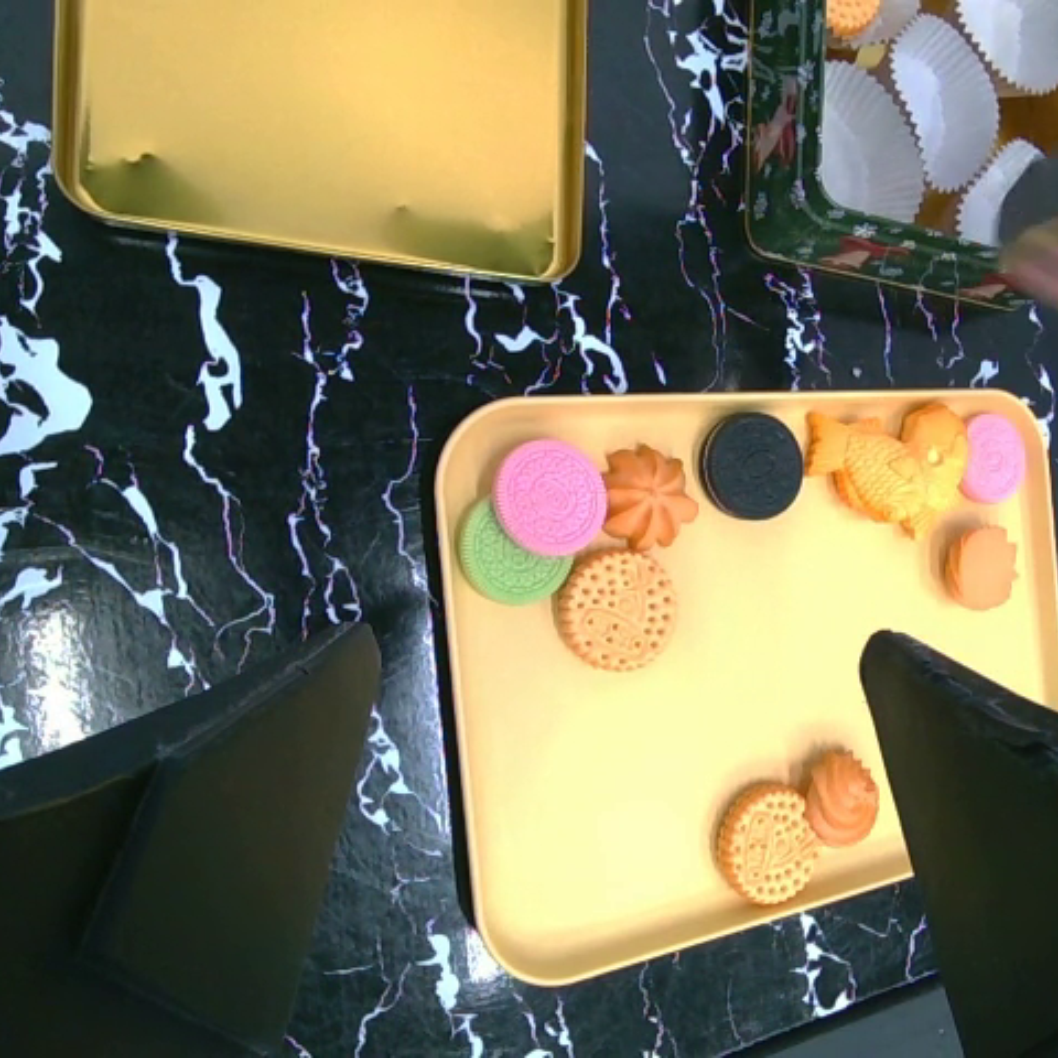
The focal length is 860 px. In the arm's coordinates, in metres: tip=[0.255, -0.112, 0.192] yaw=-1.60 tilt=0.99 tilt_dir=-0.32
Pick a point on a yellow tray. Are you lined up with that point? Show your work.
Yellow tray: pixel (600, 776)
Where the gripper would land if it went straight down: (421, 617)
Gap right in the image: about 0.072 m
Gap up in the image: about -0.062 m
Image right, in the arm's axes = (cos(yaw), sin(yaw)) = (cos(-1.60), sin(-1.60)) = (-0.029, -1.000)
Image up, in the arm's axes = (-sin(yaw), cos(yaw)) = (1.000, -0.029)
Move = gap right * image right + gap up * image up = 0.072 * (-0.029, -1.000) + (-0.062) * (1.000, -0.029) = (-0.064, -0.070) m
Goal = tip + move = (0.255, -0.112) + (-0.064, -0.070) = (0.191, -0.182) m
Length of the move = sqrt((-0.064)^2 + (-0.070)^2) = 0.095 m
Lined up (within 0.02 m)? 0.095 >= 0.02, so no
